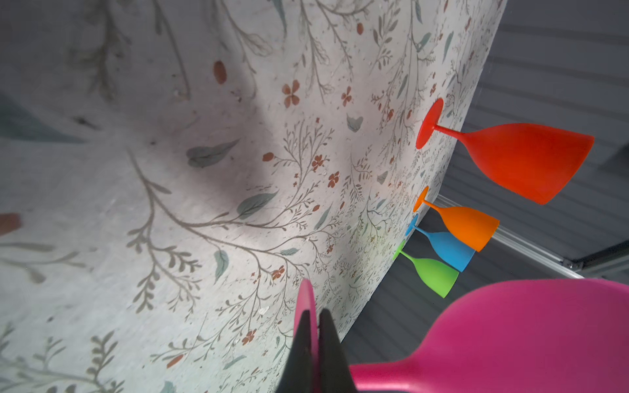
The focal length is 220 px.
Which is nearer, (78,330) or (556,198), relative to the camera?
(78,330)

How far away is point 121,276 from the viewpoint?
10.1 cm

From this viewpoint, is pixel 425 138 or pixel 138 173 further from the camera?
pixel 425 138

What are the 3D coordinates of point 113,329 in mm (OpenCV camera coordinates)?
(-100, 62, 109)

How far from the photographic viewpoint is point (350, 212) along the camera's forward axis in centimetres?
27.3

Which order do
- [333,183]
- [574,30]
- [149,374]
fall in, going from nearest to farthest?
[149,374]
[333,183]
[574,30]

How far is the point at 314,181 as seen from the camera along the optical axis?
182 mm

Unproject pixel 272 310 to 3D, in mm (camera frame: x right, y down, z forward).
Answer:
(-45, 112, 232)

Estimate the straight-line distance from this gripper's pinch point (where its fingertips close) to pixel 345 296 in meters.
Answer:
0.401

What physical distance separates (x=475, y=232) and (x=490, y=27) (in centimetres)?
37.2

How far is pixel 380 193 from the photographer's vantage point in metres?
0.325

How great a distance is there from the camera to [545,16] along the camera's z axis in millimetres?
376

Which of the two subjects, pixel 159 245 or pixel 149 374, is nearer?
pixel 159 245

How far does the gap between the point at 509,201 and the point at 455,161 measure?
0.195 metres

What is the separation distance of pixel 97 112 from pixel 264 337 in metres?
0.249

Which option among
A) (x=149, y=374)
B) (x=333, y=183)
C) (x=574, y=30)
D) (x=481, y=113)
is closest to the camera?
(x=149, y=374)

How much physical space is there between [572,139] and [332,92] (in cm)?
28.7

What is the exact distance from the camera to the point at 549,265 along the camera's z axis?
712 millimetres

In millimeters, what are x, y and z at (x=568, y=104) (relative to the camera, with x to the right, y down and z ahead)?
(502, -170, 435)

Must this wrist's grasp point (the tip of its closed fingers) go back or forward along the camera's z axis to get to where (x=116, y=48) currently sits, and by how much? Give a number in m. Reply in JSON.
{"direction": "back", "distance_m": 0.026}

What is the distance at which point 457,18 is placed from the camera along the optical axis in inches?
9.67

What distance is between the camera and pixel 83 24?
62mm

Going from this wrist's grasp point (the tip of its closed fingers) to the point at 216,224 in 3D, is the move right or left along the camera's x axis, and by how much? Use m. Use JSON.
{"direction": "left", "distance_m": 0.056}

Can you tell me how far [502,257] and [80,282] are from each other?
1.016 metres

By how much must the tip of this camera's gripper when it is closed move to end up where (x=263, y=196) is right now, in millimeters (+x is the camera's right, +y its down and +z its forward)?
(-33, -51, 52)

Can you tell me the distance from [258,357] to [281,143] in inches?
9.93

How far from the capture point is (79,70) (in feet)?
0.212
